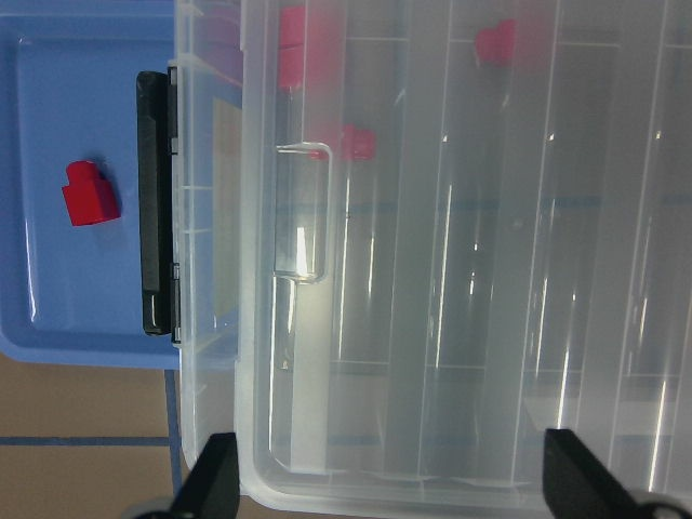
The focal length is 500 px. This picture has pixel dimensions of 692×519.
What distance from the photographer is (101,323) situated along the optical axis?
19.50 inches

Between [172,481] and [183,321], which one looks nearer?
[183,321]

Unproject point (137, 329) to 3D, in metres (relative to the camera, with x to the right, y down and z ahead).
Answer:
(-0.208, 0.067, 0.494)

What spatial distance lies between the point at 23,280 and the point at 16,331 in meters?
0.049

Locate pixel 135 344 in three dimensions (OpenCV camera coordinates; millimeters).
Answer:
(-207, 80, 486)

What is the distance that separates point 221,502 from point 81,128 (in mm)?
448

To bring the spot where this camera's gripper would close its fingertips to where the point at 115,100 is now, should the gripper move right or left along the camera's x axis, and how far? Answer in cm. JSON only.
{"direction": "left", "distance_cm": 22.9}

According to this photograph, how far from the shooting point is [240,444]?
27.0cm

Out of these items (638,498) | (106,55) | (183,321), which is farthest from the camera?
(106,55)

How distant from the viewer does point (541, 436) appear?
0.857 ft

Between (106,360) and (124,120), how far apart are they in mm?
227

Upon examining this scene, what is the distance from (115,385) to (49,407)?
75 mm

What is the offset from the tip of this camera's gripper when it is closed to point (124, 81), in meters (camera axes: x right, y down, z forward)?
(-0.219, -0.224, 0.302)

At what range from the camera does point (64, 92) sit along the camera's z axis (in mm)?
466

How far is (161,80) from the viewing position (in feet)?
1.044

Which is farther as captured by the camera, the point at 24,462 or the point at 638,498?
the point at 24,462

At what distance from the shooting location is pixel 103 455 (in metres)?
0.517

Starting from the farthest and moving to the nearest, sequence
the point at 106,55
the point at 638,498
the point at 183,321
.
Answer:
the point at 106,55, the point at 183,321, the point at 638,498

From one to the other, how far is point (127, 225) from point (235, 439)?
39.3 cm

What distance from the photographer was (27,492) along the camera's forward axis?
52.7cm

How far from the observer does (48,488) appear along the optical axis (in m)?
0.526

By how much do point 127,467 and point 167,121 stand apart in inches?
14.85

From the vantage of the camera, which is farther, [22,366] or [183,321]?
[22,366]

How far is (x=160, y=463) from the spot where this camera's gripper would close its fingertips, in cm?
43.8

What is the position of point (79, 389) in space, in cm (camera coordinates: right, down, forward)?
(-27.3, 13.0, 50.7)

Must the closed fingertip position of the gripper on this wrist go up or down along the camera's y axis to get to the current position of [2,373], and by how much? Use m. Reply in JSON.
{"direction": "down", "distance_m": 0.057}

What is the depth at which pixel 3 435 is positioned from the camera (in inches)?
20.43
